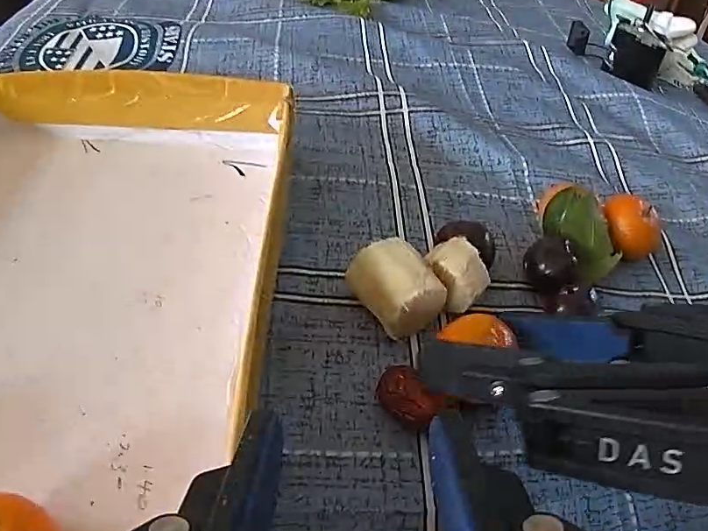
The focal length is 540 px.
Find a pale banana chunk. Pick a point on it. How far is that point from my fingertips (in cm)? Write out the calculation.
Where the fingertips would meet: pixel (355, 426), depth: about 13.1 cm
Pale banana chunk: pixel (385, 274), depth: about 21.2 cm
Ahead = object depth - fingertip depth = 21.2 - 13.1 = 8.1 cm
Right of the fingertips: about 1.2 cm
Down from the fingertips: about -3.9 cm
Distance = sqrt(ahead^2 + right^2 + down^2) = sqrt(8.1^2 + 1.2^2 + (-3.9)^2) = 9.1 cm
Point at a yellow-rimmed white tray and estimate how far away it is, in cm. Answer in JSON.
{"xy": [31, 298], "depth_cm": 20.3}
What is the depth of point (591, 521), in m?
0.175
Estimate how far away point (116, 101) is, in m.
0.275
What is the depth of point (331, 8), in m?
0.453
